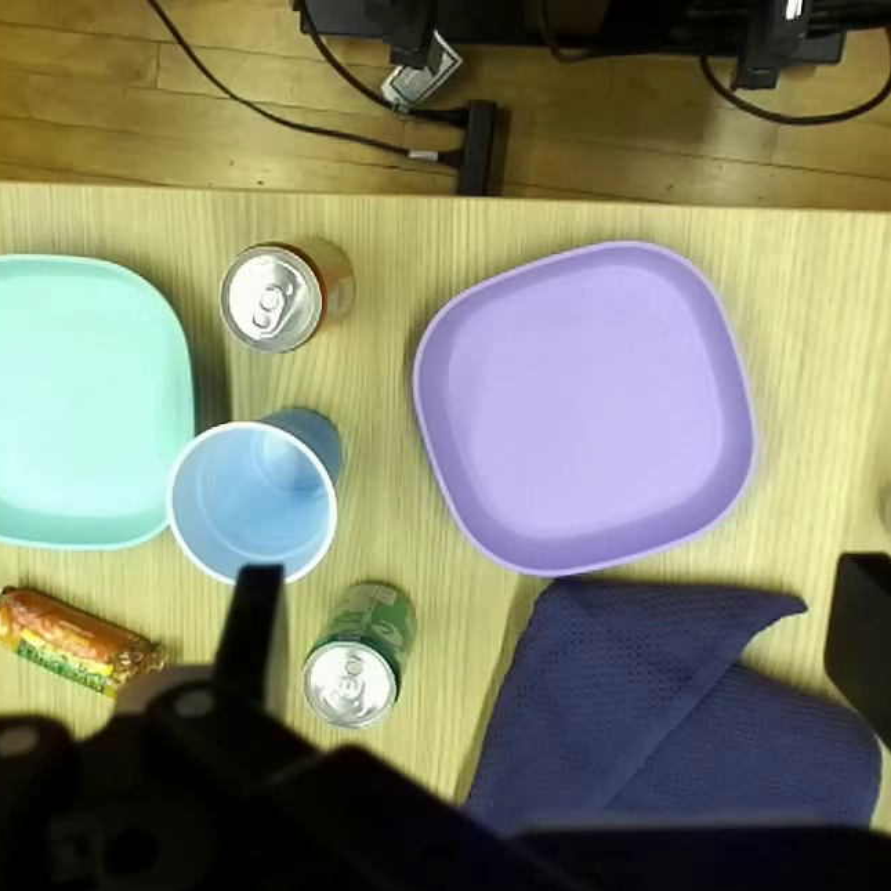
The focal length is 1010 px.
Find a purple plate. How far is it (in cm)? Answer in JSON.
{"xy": [585, 412], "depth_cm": 60.9}
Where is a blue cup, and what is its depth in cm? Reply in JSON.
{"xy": [253, 474], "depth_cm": 60.7}
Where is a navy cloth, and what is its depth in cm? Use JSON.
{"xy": [645, 730], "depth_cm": 61.4}
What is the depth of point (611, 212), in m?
0.585
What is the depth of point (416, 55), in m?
1.163
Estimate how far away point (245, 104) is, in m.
1.288
